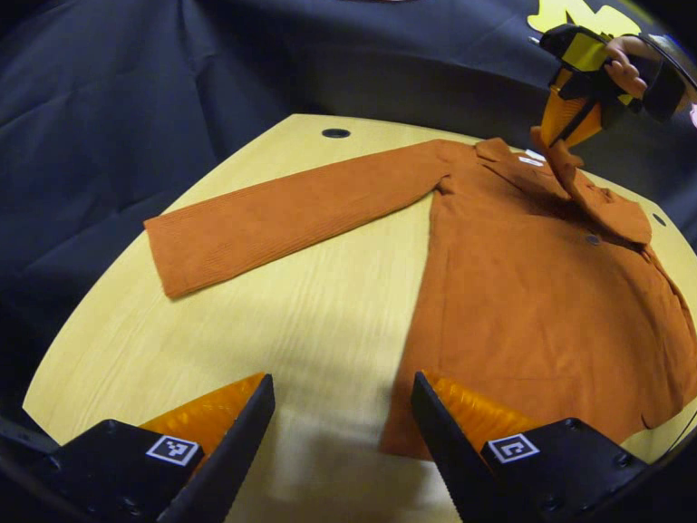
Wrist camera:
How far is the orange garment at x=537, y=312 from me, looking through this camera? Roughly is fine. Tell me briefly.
Depth: 20 cm.
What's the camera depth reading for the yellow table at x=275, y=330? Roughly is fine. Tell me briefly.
19 cm from the camera.
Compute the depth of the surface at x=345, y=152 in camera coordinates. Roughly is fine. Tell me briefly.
The surface at x=345, y=152 sits about 41 cm away.
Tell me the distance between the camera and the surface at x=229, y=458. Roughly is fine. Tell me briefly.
I'd say 7 cm.
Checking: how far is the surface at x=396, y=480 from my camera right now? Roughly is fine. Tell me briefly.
Its depth is about 11 cm.
